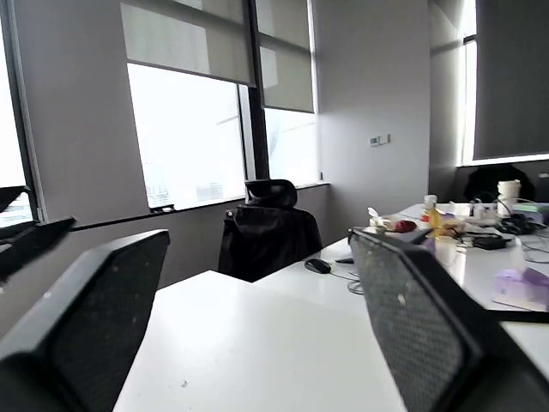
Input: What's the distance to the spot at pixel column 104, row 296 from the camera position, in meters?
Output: 0.066 meters
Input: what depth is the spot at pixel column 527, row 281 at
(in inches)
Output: 22.5 inches
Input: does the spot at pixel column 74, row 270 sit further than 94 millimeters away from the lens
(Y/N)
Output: N
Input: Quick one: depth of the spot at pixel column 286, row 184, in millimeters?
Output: 1117 millimeters
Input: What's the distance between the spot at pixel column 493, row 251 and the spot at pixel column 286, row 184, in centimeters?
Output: 78.5 centimeters
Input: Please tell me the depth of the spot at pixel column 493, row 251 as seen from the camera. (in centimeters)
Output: 90.7 centimeters
